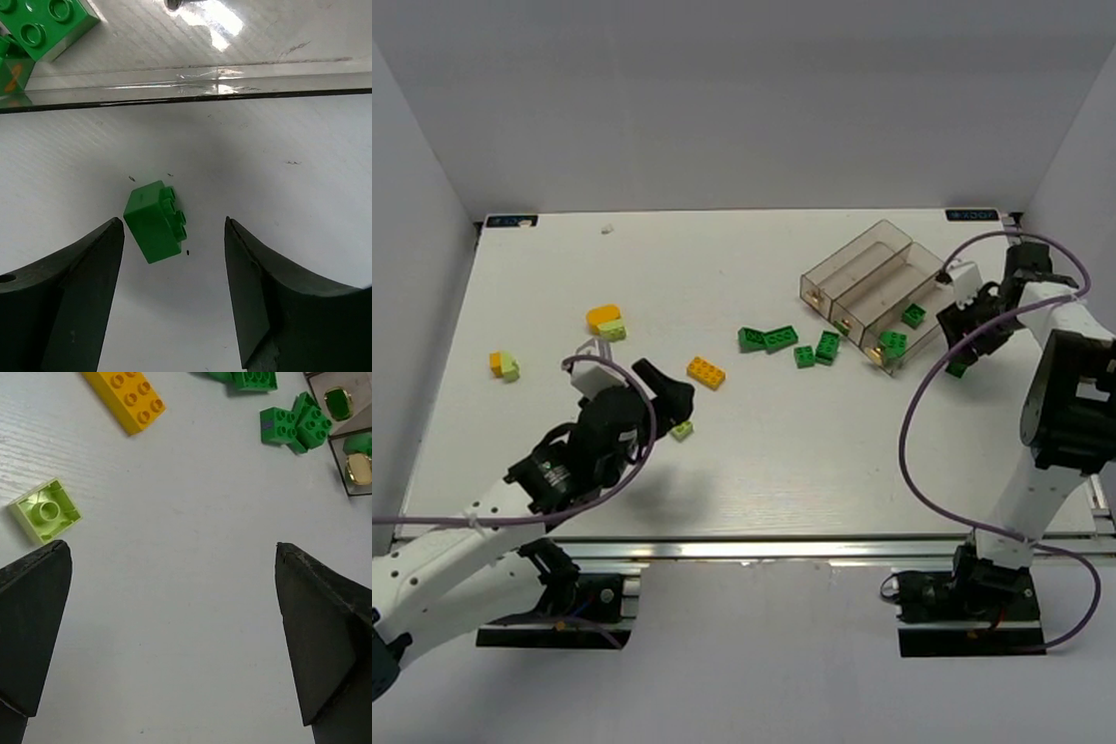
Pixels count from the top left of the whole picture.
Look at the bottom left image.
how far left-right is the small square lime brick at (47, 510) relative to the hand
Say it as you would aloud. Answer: left by three inches
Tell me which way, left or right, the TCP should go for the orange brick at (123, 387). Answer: left
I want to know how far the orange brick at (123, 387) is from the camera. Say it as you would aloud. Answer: twelve inches
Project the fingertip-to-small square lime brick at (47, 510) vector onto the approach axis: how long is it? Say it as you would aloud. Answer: three inches
